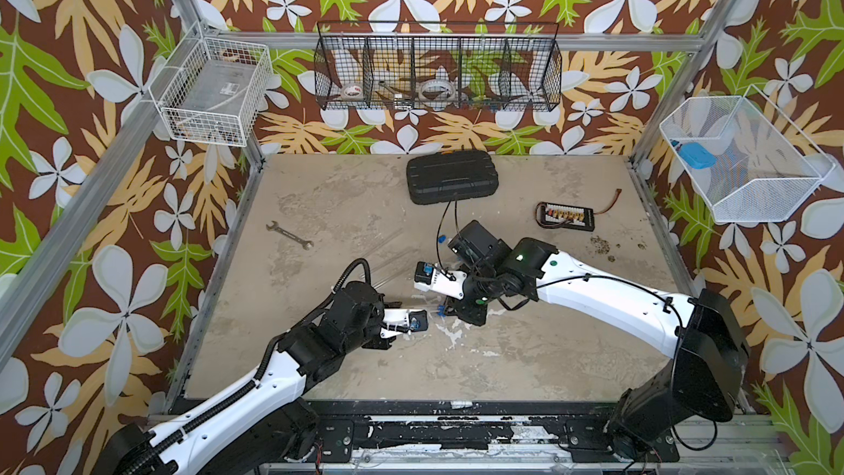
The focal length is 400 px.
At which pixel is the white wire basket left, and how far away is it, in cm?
(211, 88), 87.0 cm
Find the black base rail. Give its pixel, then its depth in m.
(448, 432), 0.770 m
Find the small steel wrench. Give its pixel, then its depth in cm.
(274, 226), 107.4 cm
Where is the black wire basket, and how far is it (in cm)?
(388, 66), 101.8 cm
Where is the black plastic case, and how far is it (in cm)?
(445, 176), 110.2 cm
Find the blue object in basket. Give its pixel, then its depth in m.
(697, 156), 0.872 m
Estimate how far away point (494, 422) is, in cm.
78.6
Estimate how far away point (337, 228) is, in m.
1.070
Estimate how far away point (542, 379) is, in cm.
83.3
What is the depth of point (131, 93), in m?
0.737
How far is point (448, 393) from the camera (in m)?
0.814
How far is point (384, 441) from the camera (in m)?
0.757
